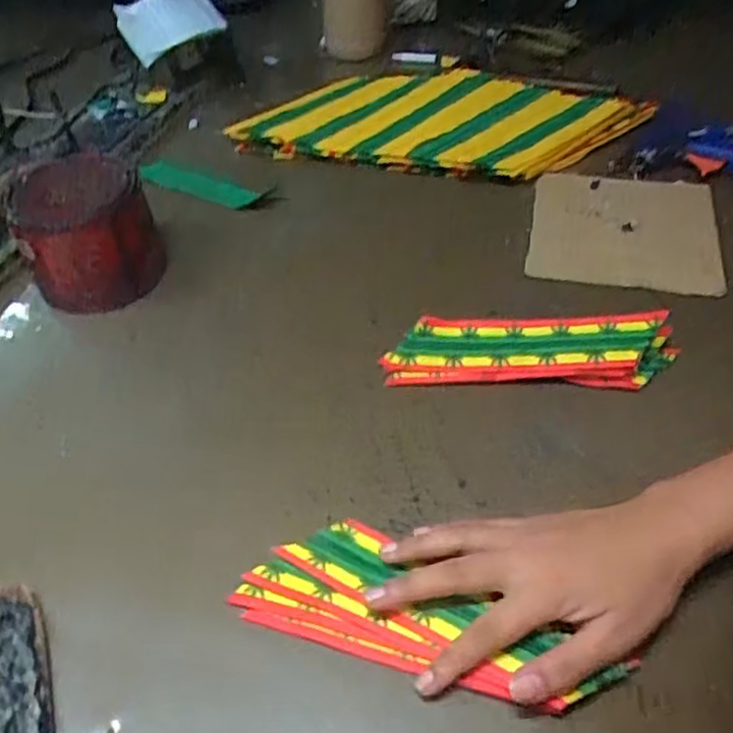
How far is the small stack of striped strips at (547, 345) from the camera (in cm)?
52.2
